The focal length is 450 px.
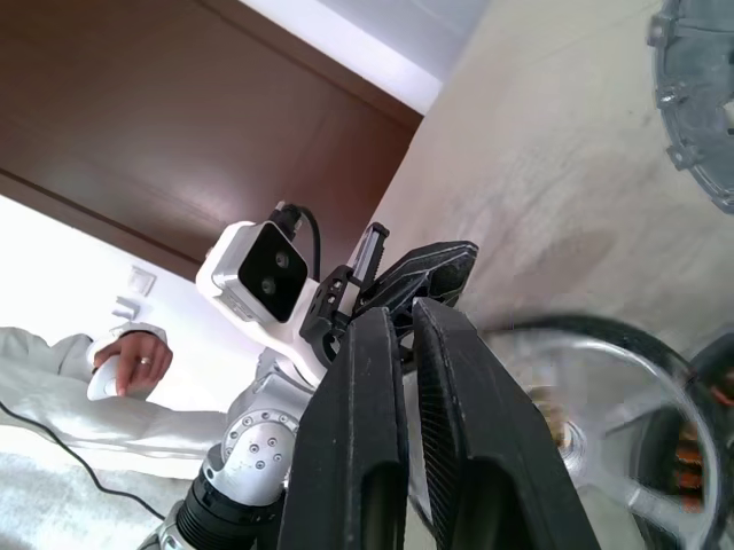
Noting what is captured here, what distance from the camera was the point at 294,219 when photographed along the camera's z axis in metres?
0.248

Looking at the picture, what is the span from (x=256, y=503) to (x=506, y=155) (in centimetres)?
33.1

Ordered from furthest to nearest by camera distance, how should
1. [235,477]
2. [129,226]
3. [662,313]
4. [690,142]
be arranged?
[129,226], [235,477], [662,313], [690,142]

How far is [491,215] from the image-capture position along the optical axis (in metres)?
0.373

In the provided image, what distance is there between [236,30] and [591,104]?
3.128 feet

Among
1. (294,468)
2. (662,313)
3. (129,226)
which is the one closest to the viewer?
(294,468)

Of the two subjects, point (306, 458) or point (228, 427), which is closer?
point (306, 458)

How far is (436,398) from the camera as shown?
0.071 m

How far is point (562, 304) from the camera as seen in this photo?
24.6 centimetres

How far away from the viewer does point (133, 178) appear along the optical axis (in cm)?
109.3

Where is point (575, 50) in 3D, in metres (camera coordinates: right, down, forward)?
(0.169, -0.178, 0.355)

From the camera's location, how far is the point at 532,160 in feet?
1.140

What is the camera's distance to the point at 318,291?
23.7cm

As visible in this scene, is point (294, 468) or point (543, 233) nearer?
point (294, 468)

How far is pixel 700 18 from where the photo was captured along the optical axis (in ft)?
0.334

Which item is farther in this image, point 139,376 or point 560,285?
point 139,376

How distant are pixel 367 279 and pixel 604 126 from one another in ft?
0.599

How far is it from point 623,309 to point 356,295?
0.122 m

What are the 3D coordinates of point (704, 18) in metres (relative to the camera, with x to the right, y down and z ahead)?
(0.077, -0.058, 0.101)

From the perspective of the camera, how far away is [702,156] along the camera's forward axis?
0.114 metres

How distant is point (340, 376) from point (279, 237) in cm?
15.7

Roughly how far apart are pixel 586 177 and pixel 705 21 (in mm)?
185

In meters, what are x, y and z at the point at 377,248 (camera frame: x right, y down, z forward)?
(0.009, -0.015, 0.254)
